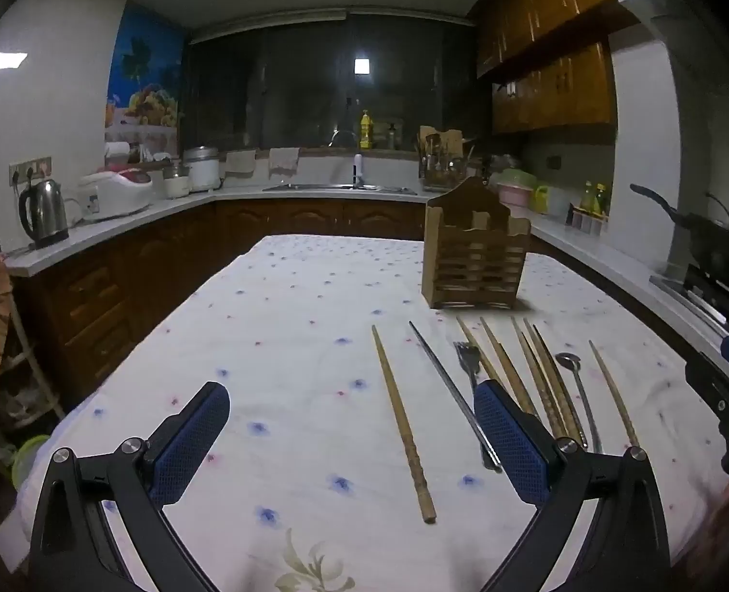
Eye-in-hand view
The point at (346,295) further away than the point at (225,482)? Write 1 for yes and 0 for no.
1
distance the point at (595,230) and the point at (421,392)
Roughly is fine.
118 cm
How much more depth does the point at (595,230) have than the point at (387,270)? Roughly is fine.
40 cm
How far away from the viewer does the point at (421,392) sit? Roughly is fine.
25 cm
